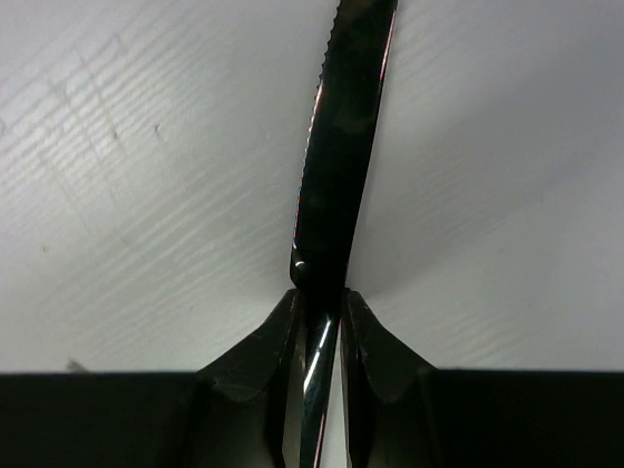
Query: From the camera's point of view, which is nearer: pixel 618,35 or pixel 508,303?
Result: Pixel 618,35.
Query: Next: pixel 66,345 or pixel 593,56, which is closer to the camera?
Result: Pixel 593,56.
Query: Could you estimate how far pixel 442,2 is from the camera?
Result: 118 mm.
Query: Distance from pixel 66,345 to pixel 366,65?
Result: 136 mm.
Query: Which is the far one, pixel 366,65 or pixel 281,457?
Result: Pixel 366,65.
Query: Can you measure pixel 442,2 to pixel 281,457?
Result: 117 mm.
